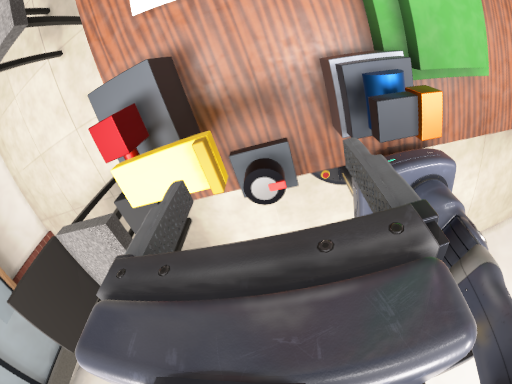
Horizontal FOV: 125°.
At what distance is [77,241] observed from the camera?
3.103 ft

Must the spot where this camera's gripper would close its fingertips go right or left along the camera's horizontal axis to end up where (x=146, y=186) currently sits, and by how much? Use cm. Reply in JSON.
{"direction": "left", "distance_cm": 15.8}

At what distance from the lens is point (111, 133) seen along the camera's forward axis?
0.315 metres

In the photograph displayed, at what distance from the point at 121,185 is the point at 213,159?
15.4 centimetres

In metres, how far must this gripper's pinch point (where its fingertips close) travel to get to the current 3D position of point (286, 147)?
0.374

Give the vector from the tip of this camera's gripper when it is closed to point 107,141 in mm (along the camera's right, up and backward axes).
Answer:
(-245, 69, -167)

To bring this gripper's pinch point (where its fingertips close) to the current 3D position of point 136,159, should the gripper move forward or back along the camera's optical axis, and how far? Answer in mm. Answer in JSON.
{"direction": "forward", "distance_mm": 129}

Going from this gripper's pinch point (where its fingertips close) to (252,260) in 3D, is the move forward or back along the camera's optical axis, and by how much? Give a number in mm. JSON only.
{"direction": "back", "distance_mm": 92}

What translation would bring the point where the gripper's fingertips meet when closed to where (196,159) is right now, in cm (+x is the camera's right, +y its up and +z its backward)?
(-7.8, 2.7, -12.5)

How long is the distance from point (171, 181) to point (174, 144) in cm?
5.1

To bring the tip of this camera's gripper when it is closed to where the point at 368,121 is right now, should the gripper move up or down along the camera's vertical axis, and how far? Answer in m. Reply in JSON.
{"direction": "up", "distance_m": 0.113}

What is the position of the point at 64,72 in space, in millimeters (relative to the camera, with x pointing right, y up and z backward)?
(-1303, 813, -1074)

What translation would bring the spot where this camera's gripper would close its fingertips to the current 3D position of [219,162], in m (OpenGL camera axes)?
(-0.050, 0.024, -0.135)

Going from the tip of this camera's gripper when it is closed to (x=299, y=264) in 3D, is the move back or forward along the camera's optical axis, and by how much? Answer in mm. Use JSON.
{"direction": "back", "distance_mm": 98}

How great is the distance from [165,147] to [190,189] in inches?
2.56

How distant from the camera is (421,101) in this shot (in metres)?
0.238

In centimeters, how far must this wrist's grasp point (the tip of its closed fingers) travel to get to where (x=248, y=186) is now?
33.6

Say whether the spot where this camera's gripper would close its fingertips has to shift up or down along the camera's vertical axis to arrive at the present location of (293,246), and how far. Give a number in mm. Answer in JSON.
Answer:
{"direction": "down", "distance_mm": 28}

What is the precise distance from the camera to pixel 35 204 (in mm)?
1748

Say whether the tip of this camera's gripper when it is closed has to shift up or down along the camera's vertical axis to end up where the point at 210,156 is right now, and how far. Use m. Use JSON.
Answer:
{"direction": "up", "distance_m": 0.027}
